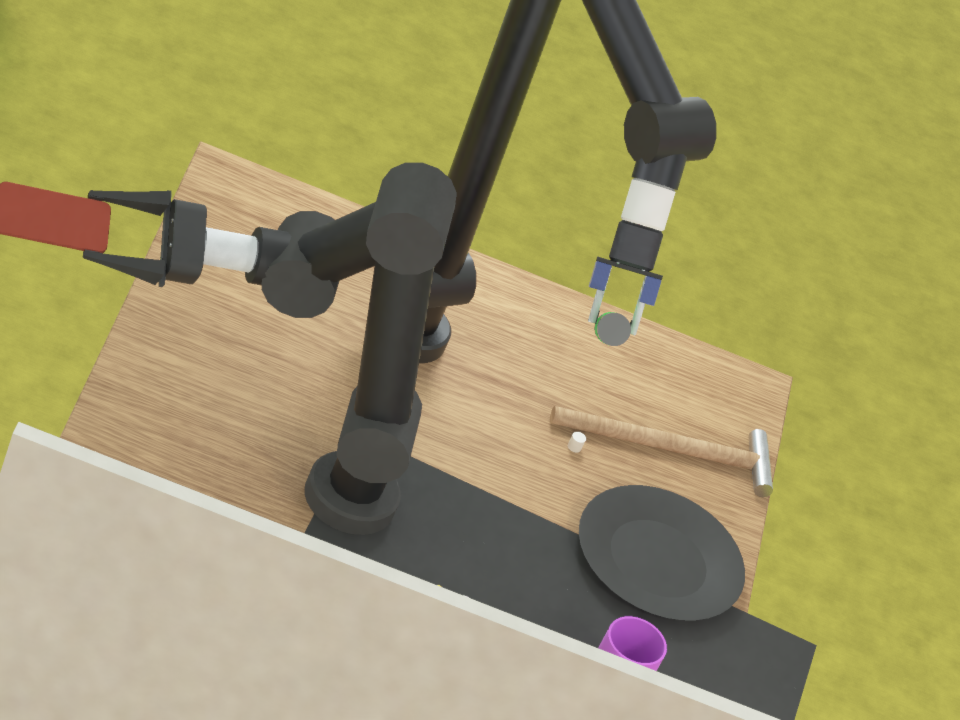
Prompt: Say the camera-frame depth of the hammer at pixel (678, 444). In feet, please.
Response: Approx. 14.0 feet

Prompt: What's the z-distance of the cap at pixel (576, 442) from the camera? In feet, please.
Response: Approx. 13.8 feet

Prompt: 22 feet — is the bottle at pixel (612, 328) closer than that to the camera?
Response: Yes

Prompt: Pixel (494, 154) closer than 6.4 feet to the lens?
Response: No

